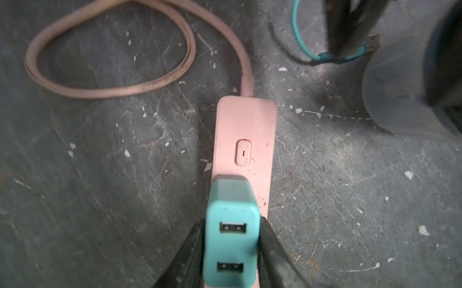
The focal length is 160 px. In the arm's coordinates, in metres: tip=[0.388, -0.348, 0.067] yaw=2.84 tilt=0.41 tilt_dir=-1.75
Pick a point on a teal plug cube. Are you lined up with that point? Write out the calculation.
Teal plug cube: at (231, 239)
Spot straight below the gripper: (230, 228)
Gap right in the image ≈ 0.002 m
Gap up in the image ≈ 0.007 m, ignoring height (the point only appears below the landing spot because of the viewpoint)
Image right, in the arm's axes = (cos(yaw), sin(yaw)) = (cos(2.84), sin(2.84)) = (-0.955, 0.297)
Image up, in the arm's axes = (-sin(yaw), cos(yaw)) = (-0.297, -0.955)
Move = gap right · image right + gap up · image up = 0.002 · (-0.955, 0.297) + 0.007 · (-0.297, -0.955) = (-0.004, -0.006) m
Target = tip + move = (0.388, -0.348) + (-0.004, -0.006) = (0.384, -0.354) m
Distance to move = √((-0.004)² + (-0.006)²) = 0.007 m
Lined up (within 0.02 m)? 0.007 < 0.02, so yes
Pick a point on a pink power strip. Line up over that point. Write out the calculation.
Pink power strip: at (246, 125)
Spot straight below the gripper: (230, 228)
Gap right in the image ≈ 0.011 m
Gap up in the image ≈ 0.057 m
Image right, in the arm's axes = (cos(yaw), sin(yaw)) = (cos(2.84), sin(2.84)) = (-0.955, 0.297)
Image up, in the arm's axes = (-sin(yaw), cos(yaw)) = (-0.297, -0.955)
Move = gap right · image right + gap up · image up = 0.011 · (-0.955, 0.297) + 0.057 · (-0.297, -0.955) = (-0.027, -0.051) m
Target = tip + move = (0.388, -0.348) + (-0.027, -0.051) = (0.361, -0.399) m
Distance to move = √((-0.027)² + (-0.051)²) = 0.058 m
Already lined up (within 0.02 m)? 0.058 ≥ 0.02, so no
